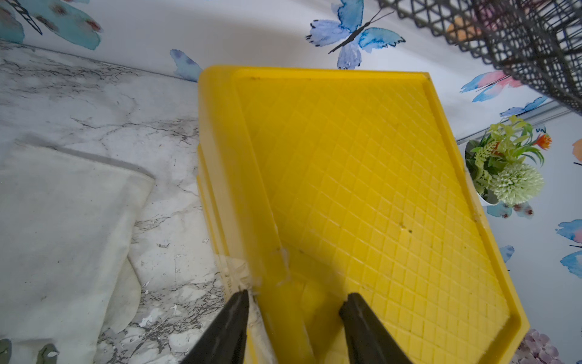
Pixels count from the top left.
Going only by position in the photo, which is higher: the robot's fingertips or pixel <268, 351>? In the photo, the robot's fingertips appear higher than pixel <268, 351>.
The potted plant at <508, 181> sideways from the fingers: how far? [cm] 35.5 cm right to line up with the potted plant at <508, 181>.
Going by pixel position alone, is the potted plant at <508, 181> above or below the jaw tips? The potted plant at <508, 181> appears above the jaw tips in the photo.
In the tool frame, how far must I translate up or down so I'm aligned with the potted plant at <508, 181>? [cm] The up/down offset of the potted plant at <508, 181> from the tool axis, in the gripper's frame, is 5.7 cm down.
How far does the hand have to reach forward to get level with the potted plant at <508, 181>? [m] 0.242 m along the approach axis.
